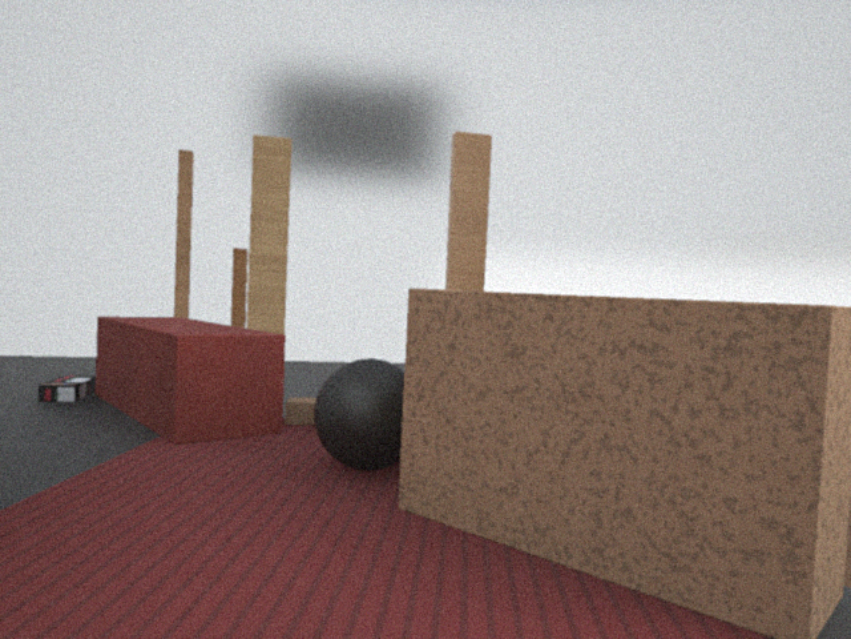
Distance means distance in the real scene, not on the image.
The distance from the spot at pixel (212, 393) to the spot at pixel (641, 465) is 30.4 cm.
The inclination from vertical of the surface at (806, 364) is 0°.
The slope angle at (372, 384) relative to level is 49°.
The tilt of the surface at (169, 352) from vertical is 0°.
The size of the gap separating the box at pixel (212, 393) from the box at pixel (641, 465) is 17.2 cm.
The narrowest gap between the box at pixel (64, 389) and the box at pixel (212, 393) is 0.5 cm.
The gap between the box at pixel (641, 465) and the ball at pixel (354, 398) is 3.1 cm.
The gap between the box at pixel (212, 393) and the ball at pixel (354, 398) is 7.6 cm.
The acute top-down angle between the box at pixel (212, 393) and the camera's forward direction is 39°.
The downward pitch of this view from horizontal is 2°.
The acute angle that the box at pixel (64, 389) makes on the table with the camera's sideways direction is 81°.
